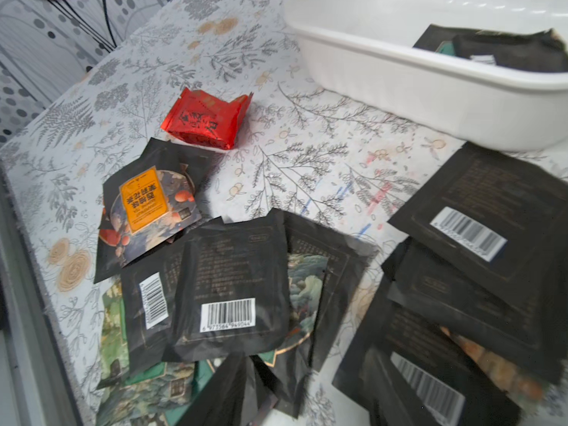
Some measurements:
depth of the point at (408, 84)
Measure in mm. 169 millimeters
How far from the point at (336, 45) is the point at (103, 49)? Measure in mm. 571 millimeters
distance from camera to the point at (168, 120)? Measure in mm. 289 millimeters
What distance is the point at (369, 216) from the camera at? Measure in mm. 183 millimeters
